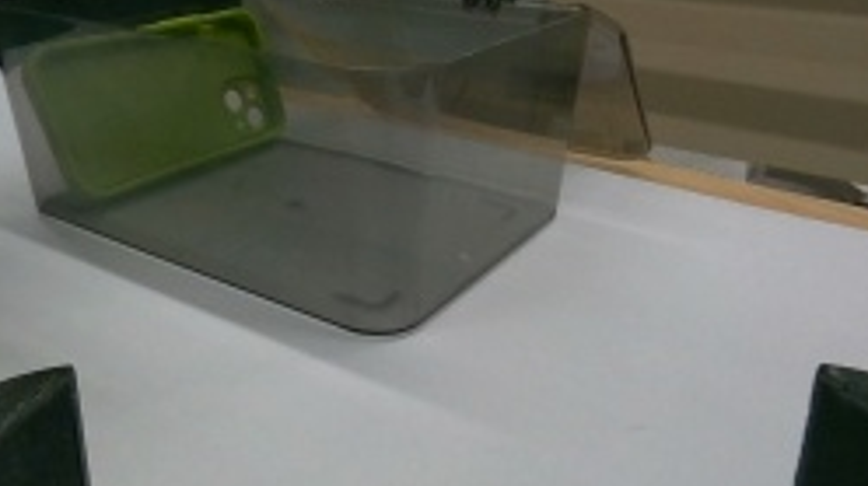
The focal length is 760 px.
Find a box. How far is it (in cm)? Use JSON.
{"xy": [295, 127], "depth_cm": 25.7}
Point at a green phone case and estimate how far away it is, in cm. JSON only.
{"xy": [155, 96], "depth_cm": 29.0}
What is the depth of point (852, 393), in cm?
8.6
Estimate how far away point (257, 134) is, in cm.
26.8
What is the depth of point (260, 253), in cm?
29.6
